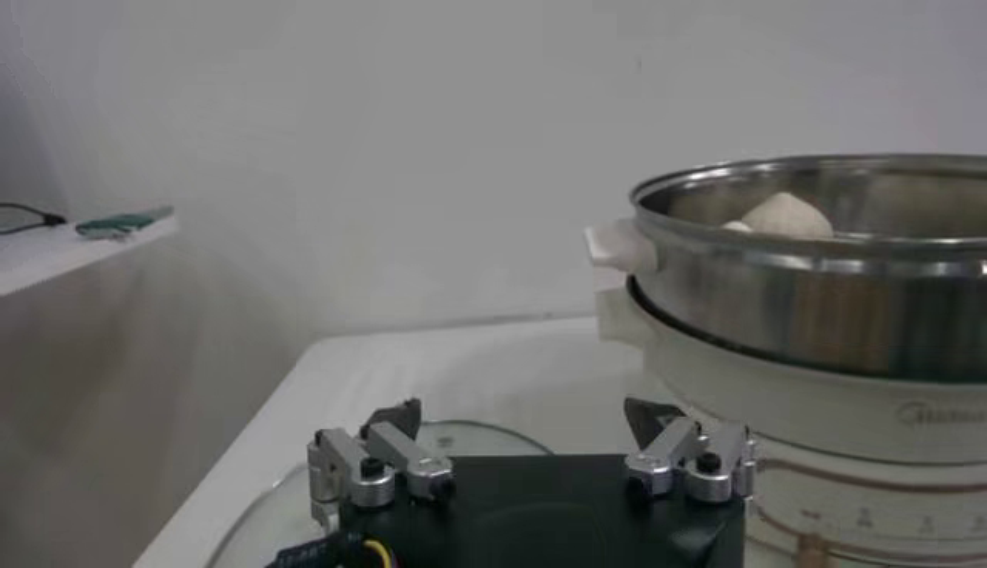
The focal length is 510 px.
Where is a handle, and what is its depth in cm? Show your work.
Pixel: (622, 249)
Edge pixels: (588, 246), (654, 246)
Span in the image = 654 - 588 = 66 px
True span ≈ 4.7 cm
Distance = focal length · true span / span in the image = 510 · 4.7 / 66 = 36.3 cm
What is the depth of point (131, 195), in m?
0.68
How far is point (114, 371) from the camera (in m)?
0.78
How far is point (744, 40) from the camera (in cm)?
59.3
